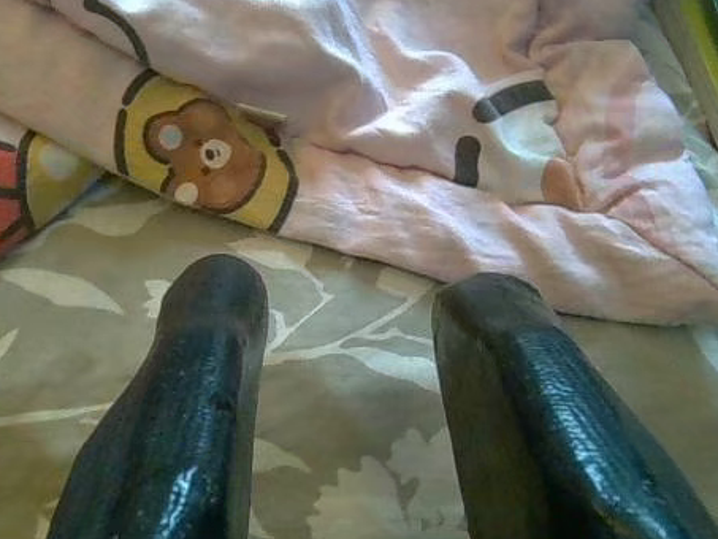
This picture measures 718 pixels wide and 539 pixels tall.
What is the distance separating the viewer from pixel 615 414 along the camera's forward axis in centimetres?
6.5

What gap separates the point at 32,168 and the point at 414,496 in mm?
183

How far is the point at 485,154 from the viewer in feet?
0.852

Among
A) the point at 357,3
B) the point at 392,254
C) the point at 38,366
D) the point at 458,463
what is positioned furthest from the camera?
the point at 357,3

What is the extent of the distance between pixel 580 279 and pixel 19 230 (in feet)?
0.675

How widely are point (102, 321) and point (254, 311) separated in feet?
0.503

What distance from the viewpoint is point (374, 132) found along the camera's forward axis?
25.3cm

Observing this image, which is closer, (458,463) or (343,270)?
(458,463)

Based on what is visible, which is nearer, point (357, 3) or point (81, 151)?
point (81, 151)

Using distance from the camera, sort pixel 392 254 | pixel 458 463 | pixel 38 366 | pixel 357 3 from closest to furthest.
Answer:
1. pixel 458 463
2. pixel 38 366
3. pixel 392 254
4. pixel 357 3

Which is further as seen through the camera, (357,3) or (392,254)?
(357,3)

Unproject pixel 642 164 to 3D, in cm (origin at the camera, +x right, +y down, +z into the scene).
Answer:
(10.9, -4.1, 25.4)

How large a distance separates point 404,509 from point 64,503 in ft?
0.609

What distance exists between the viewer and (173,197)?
0.239 m

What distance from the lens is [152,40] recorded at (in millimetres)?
227

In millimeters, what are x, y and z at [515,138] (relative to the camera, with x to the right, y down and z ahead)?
(63, -53, 263)

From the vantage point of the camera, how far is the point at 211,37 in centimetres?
23.2

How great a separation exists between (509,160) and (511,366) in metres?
0.200

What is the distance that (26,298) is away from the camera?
0.218 meters

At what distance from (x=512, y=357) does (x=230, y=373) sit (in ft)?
0.101

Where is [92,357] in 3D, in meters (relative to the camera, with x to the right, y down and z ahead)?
(-0.093, 0.031, 0.214)

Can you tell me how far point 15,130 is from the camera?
0.224 m

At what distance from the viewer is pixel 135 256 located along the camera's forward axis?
0.760ft
